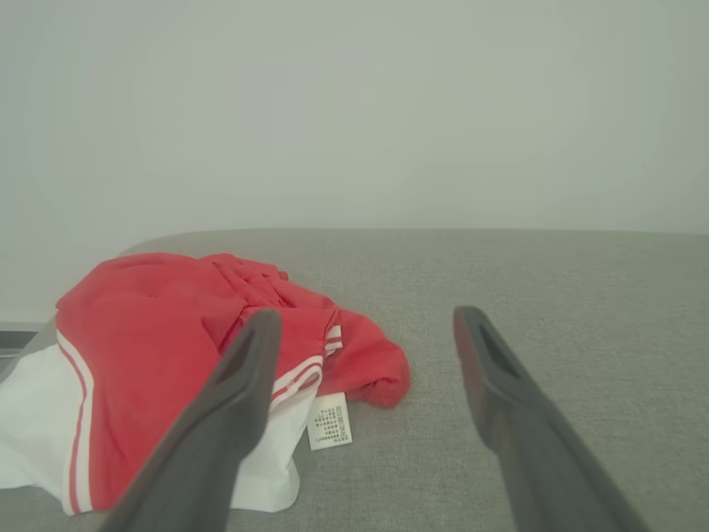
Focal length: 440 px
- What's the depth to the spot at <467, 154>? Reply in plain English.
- The z-distance from the camera to the spot at <467, 154> is 67.4 cm.
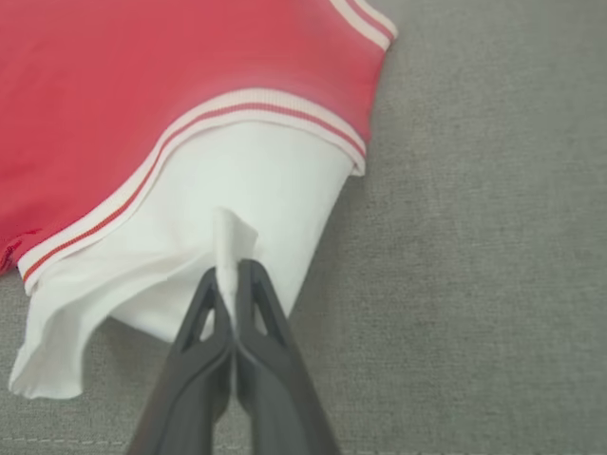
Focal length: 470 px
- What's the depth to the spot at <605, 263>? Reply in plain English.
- The z-distance from the camera to the spot at <605, 263> is 15.7 cm.
